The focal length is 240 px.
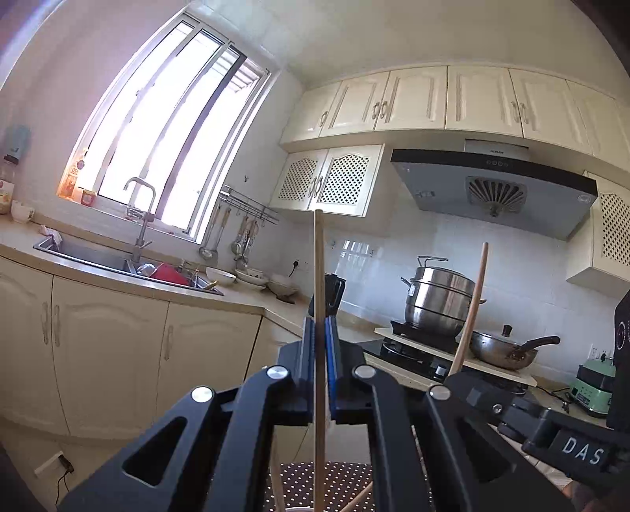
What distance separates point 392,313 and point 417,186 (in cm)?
69.8

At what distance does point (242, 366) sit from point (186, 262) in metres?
0.640

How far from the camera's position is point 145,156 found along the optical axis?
1010mm

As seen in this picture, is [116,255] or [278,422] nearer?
[278,422]

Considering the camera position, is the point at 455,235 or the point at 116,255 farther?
the point at 455,235

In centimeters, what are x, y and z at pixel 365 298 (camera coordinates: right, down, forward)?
(29.2, 20.8, 143.1)

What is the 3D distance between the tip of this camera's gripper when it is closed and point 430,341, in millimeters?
825

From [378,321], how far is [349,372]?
1.338m

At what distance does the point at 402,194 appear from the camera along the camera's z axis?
140.6cm

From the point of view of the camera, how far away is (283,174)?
164.5 cm

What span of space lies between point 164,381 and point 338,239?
4.342 feet

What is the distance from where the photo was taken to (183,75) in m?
0.988

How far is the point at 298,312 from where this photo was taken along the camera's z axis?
117.1 cm

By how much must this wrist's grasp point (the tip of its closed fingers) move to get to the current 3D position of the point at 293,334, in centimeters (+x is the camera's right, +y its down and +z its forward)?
(-9.1, 24.0, 78.8)

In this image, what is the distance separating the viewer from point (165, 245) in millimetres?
1146

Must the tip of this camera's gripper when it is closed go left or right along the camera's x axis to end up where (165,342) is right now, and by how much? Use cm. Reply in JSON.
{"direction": "left", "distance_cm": 53.3}

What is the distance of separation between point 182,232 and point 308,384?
147.2 centimetres

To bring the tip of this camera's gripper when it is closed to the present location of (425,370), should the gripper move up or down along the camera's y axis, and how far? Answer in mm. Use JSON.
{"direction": "down", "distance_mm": 332}

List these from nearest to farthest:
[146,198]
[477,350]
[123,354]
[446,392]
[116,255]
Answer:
[446,392] → [123,354] → [477,350] → [116,255] → [146,198]

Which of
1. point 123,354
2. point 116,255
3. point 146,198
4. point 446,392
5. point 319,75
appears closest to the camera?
point 446,392

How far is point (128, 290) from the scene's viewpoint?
58.3cm

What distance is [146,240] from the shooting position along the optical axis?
39.99 inches

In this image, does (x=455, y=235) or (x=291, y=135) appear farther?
(x=291, y=135)

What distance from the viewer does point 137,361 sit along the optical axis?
2.035 feet

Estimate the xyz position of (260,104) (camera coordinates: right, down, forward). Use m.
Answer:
(-0.383, -1.088, 1.373)

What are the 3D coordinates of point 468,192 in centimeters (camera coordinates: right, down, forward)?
(69.2, -32.3, 92.0)

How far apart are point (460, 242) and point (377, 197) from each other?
51.5 centimetres
